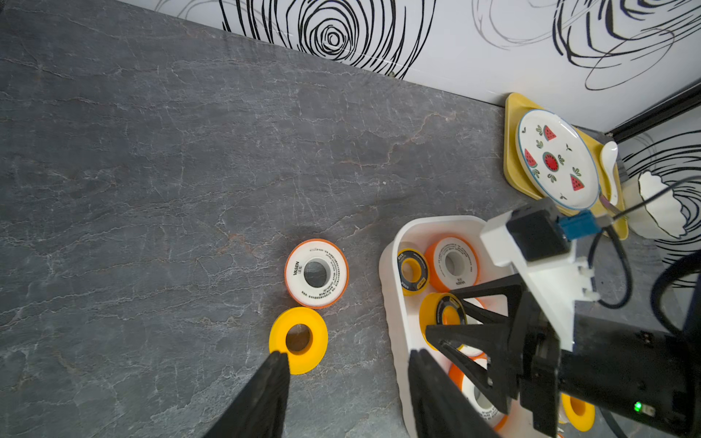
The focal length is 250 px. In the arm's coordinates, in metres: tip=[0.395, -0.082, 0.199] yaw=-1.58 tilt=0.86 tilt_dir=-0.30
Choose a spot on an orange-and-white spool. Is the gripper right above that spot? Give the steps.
Orange-and-white spool: pixel (317, 250)
Where the gripper would land: (292, 332)
Error right in the image ≈ 0.019 m
Error up in the image ≈ 0.081 m
Image right, in the arm's axes = (cos(yaw), sin(yaw)) = (cos(-1.58), sin(-1.58)) = (-0.009, -1.000)
Image up, in the arm's axes = (-sin(yaw), cos(yaw)) = (1.000, -0.009)
Move = error right × image right + error up × image up = 0.019 × (-0.009, -1.000) + 0.081 × (1.000, -0.009) = (0.081, -0.020) m
New position = tip + move = (0.395, -0.082) + (0.081, -0.020) = (0.476, -0.102) m
Length of the move = √(0.081² + (-0.020)²) = 0.083 m
Lined up (within 0.02 m)? 0.083 ≥ 0.02, so no
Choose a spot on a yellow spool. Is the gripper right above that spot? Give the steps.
Yellow spool: pixel (305, 359)
Where the gripper would land: (292, 332)
Error right in the image ≈ 0.011 m
Error up in the image ≈ -0.022 m
Image right, in the arm's axes = (cos(yaw), sin(yaw)) = (cos(-1.58), sin(-1.58)) = (-0.009, -1.000)
Image up, in the arm's axes = (-sin(yaw), cos(yaw)) = (1.000, -0.009)
Move = error right × image right + error up × image up = 0.011 × (-0.009, -1.000) + (-0.022) × (1.000, -0.009) = (-0.022, -0.011) m
New position = tip + move = (0.395, -0.082) + (-0.022, -0.011) = (0.373, -0.093) m
Length of the move = √((-0.022)² + (-0.011)²) = 0.025 m
Lined up (within 0.02 m)? 0.025 ≥ 0.02, so no
